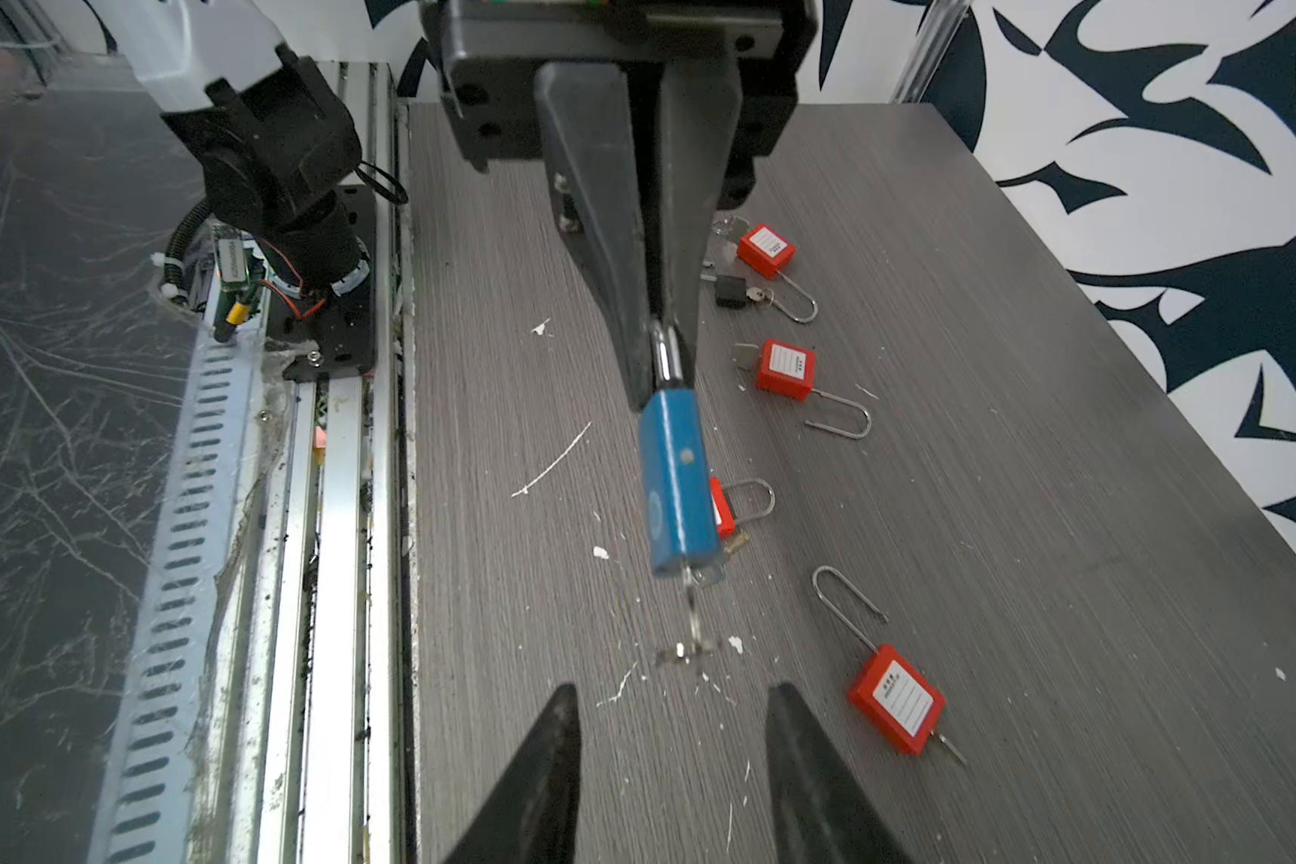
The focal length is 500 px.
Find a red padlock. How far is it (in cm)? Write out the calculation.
Position in the image: (903, 705)
Edge pixels: (847, 697), (903, 657)
Span in pixels = √((903 − 847)² + (697 − 657)²) = 69 px
Real span ≈ 4.3 cm
Depth = focal length × real span ÷ span in pixels = 500 × 4.3 ÷ 69 = 31.2 cm
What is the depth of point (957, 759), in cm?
31.7
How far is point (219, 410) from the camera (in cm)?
34.8
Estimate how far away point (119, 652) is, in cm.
27.3
